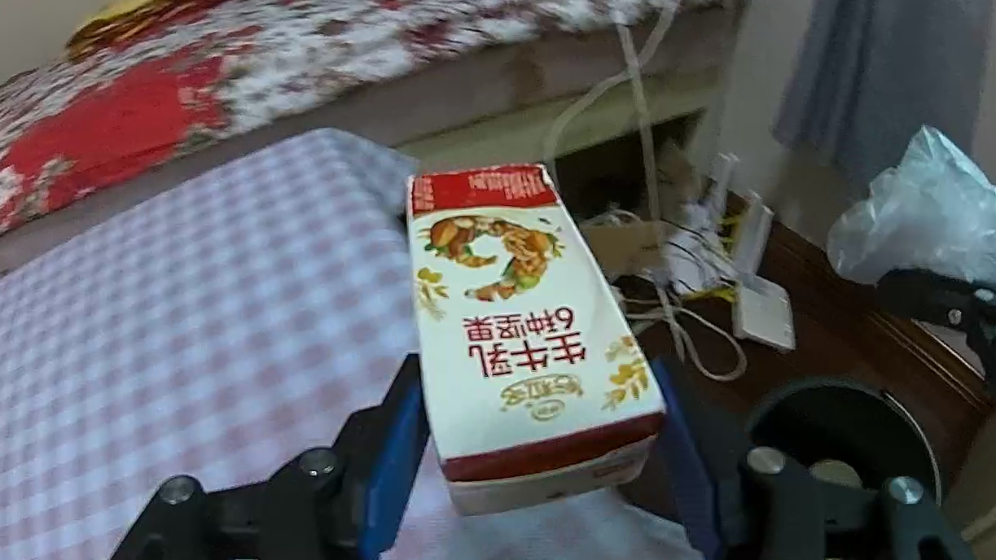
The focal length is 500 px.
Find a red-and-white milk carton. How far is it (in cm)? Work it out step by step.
Location: (524, 319)
Endpoints: (420, 349), (625, 319)
Apparent size = √((625 - 420)² + (349 - 319)²) = 207 px
True size ≈ 4.8 cm
Depth = focal length × true size / apparent size = 500 × 4.8 / 207 = 11.6 cm
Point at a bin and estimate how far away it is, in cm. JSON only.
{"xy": [846, 441], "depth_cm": 46.1}
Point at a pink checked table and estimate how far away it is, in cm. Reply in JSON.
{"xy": [145, 376], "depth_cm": 22.5}
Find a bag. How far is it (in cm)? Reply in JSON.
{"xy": [936, 213], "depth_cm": 13.8}
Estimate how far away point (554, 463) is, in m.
0.10
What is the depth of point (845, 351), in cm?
74.8
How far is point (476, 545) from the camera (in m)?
0.17
